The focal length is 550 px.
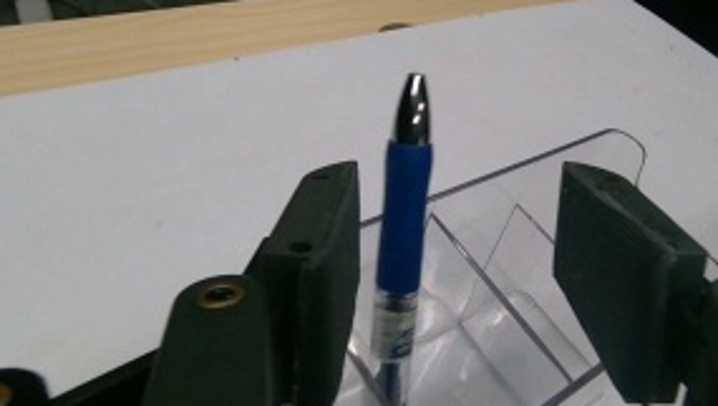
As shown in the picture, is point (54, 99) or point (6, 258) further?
point (54, 99)

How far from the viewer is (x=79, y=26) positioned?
38.1 cm

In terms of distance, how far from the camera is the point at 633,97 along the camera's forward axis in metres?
0.386

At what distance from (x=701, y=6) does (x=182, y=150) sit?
2.406 feet

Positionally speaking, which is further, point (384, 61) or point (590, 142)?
point (384, 61)

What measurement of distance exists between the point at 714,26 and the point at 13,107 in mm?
784

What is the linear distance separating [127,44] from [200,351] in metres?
0.356

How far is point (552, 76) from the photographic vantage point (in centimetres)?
38.8

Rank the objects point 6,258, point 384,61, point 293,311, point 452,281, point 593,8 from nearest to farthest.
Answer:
point 293,311
point 452,281
point 6,258
point 384,61
point 593,8

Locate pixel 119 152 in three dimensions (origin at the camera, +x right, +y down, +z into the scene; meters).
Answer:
(-0.116, -0.025, 0.284)

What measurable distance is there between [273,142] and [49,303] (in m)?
0.128

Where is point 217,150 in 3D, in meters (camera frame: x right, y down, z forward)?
(-0.072, -0.027, 0.294)

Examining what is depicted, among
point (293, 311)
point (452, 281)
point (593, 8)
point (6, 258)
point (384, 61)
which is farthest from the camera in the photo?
point (593, 8)

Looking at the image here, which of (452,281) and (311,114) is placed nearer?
(452,281)

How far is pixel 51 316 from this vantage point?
223mm

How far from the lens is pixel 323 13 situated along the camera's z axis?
437 millimetres

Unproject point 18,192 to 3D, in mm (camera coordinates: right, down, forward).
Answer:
(-149, -5, 260)

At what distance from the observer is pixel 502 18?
432mm

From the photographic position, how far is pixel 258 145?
29.9 centimetres

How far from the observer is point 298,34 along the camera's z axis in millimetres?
412

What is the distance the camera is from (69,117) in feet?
0.968

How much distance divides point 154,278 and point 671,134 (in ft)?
1.110

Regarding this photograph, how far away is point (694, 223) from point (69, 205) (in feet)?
1.088
